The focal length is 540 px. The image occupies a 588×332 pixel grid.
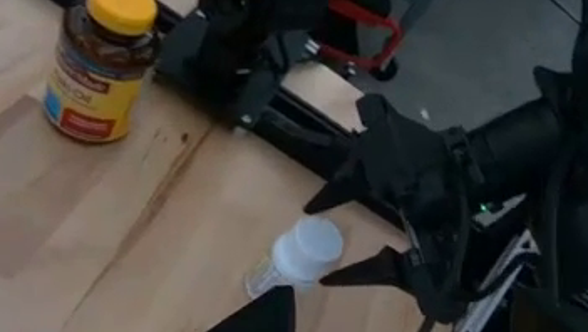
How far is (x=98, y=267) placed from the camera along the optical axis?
1.437 ft

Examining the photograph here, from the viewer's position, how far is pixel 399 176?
1.090ft

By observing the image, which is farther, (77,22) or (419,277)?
(77,22)

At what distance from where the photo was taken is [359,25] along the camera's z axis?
2442 millimetres

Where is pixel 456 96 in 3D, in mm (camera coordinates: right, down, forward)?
(828, -353, 2724)

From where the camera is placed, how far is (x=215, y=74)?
1.880 ft

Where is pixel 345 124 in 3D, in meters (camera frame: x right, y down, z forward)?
(0.067, -0.051, 0.689)

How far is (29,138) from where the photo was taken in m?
0.48

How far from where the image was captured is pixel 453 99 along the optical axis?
8.795 feet

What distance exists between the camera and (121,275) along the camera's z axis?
1.452ft

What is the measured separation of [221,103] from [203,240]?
16.3 centimetres

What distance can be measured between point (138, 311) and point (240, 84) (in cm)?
26.5

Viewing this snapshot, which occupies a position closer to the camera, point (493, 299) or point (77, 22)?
point (77, 22)

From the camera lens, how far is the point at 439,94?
264.7 centimetres

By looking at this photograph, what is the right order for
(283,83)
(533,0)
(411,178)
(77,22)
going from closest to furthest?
1. (411,178)
2. (77,22)
3. (283,83)
4. (533,0)

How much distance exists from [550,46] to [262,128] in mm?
3845

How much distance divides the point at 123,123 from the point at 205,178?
0.09 m

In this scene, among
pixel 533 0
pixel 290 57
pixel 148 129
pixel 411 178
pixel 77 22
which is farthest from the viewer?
pixel 533 0

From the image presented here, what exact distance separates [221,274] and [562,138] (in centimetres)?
30.2

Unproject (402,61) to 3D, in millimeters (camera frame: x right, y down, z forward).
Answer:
(537, -508, 2664)

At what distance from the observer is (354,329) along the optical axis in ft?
1.68

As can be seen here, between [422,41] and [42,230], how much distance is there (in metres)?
2.70

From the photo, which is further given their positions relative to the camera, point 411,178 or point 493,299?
point 493,299
